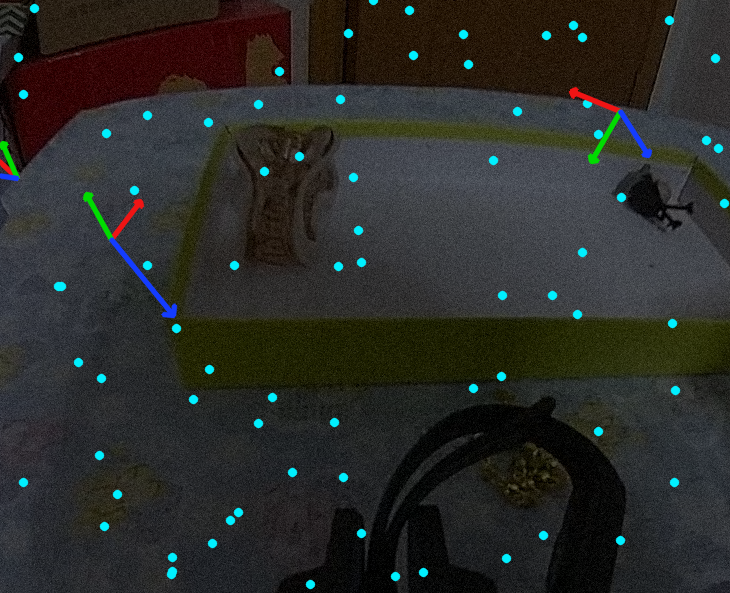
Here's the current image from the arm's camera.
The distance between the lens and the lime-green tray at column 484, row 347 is 7.5 in.
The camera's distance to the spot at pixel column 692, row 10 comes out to 47.0 in.
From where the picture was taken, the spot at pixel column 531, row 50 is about 43.6 in away.
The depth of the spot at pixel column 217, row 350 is 7.2 in.
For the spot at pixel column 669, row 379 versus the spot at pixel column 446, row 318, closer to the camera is the spot at pixel column 446, row 318.
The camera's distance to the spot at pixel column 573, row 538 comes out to 4.3 in.
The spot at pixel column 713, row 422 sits 7.6 in from the camera.
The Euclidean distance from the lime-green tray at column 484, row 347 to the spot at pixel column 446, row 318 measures 0.8 in.
